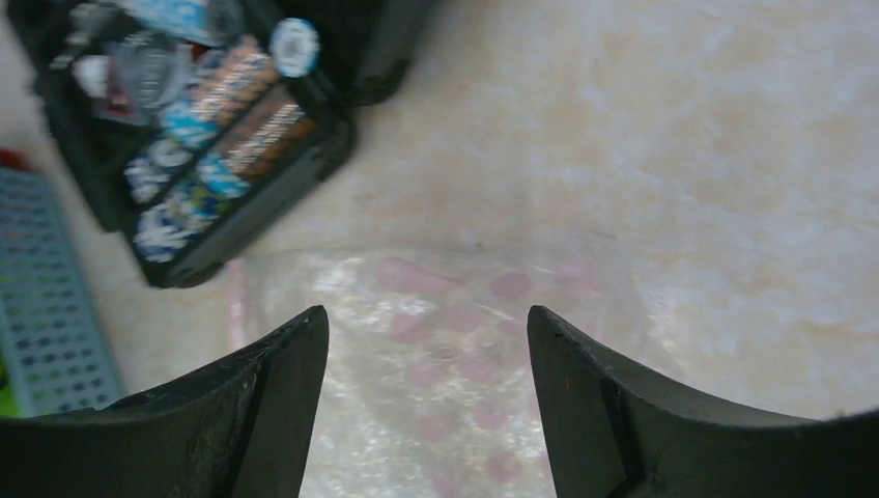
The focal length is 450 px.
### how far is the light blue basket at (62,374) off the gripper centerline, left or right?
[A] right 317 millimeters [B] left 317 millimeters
[B] left 317 millimeters

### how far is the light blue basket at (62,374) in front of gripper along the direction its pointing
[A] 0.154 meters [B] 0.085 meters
[B] 0.085 meters

